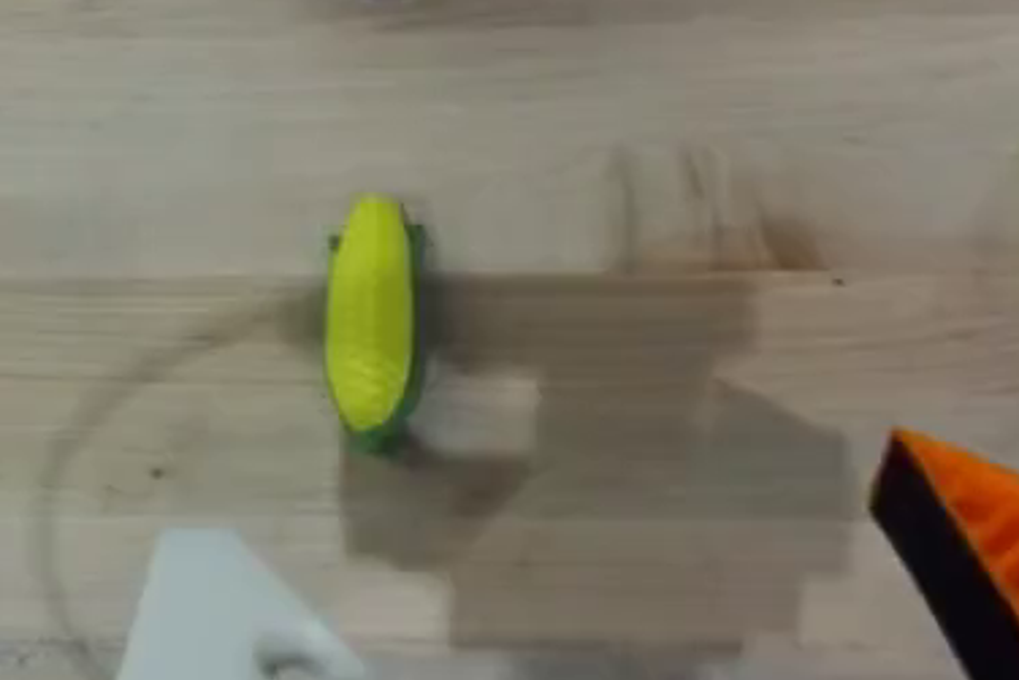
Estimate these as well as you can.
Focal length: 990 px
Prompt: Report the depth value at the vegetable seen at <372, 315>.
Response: 35.0 cm

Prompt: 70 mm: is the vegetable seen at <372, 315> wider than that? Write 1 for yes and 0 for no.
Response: 0

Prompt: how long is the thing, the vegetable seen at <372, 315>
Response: 9.5 cm

